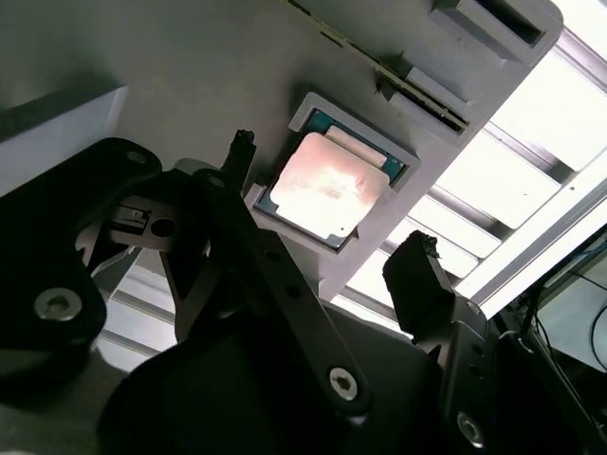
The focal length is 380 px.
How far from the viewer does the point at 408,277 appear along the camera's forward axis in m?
0.138

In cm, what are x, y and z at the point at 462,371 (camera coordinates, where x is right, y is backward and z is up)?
(3.5, -8.1, -3.1)

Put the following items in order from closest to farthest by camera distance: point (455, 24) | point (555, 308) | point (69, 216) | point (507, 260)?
1. point (69, 216)
2. point (455, 24)
3. point (507, 260)
4. point (555, 308)

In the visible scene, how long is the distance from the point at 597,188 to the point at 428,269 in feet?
0.401

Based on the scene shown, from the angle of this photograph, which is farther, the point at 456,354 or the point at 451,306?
the point at 451,306

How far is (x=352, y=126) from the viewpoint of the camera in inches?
6.13

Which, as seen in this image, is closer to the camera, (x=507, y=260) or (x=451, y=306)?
(x=451, y=306)

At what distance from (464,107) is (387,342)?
0.097 metres

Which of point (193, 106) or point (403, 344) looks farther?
point (193, 106)

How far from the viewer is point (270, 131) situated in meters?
0.170

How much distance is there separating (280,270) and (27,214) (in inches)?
1.97

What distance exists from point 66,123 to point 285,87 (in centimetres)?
8.4

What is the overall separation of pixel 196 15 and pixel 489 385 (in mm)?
158

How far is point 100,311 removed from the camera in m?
0.060

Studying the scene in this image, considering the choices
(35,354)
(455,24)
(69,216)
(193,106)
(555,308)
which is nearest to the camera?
(35,354)

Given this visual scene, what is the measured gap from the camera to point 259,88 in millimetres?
160

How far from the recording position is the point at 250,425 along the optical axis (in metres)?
0.058

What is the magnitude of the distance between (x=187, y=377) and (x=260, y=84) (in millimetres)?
130

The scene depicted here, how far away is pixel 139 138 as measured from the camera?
0.174 m

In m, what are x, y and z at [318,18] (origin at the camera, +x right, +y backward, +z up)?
(0.006, -0.145, 0.081)

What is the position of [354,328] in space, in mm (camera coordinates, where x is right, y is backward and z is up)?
(12, -85, -23)

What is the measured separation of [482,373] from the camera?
0.276ft

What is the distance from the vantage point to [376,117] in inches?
6.47
